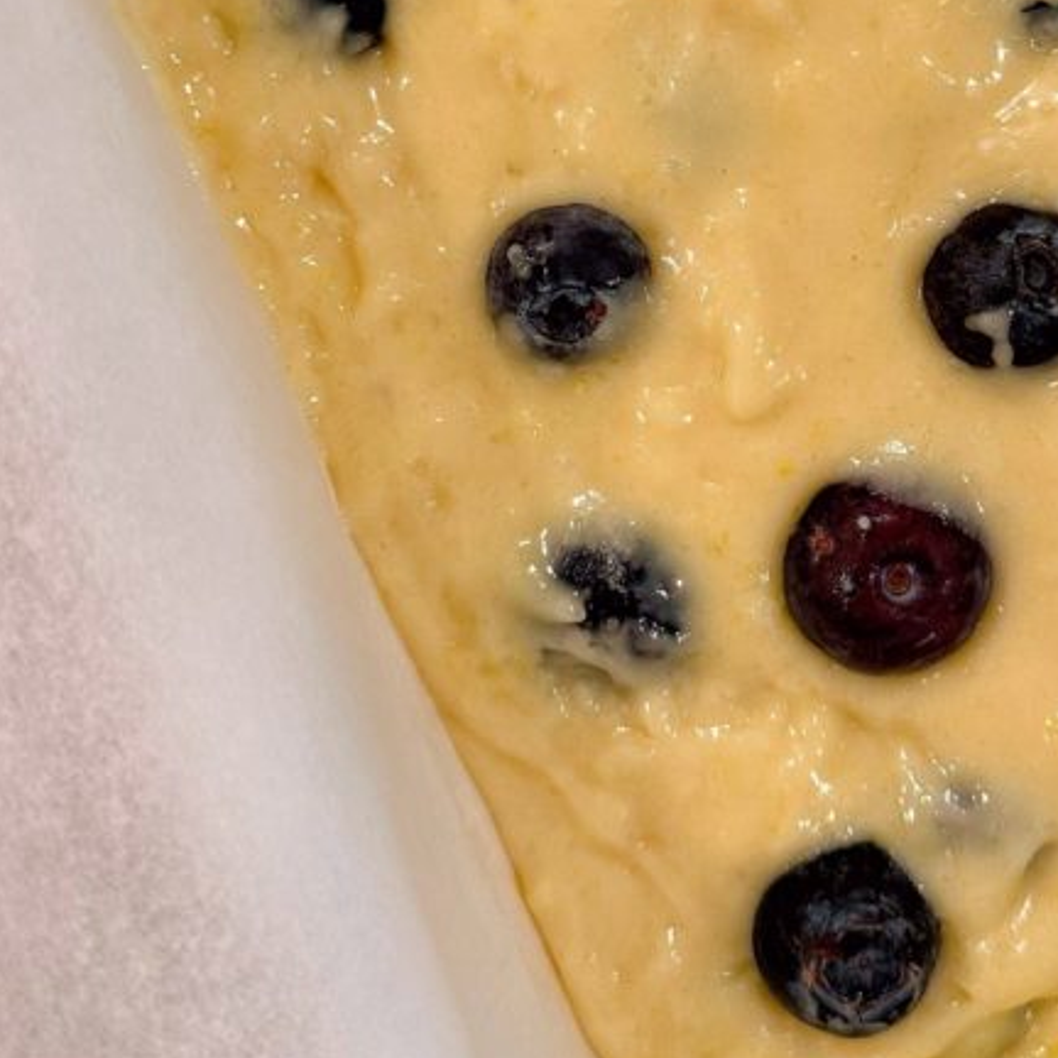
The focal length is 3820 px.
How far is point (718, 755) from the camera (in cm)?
31.8
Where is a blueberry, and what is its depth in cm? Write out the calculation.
Position in the image: (885, 579)
Endpoints: (789, 544), (978, 613)
Apparent size = √((978 - 789)² + (613 - 544)²) = 201 px
Real size ≈ 1.6 cm
Distance = focal length · real size / apparent size = 3820 · 1.6 / 201 = 30.4 cm
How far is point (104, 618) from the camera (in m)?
0.293
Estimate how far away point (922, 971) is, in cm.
31.3
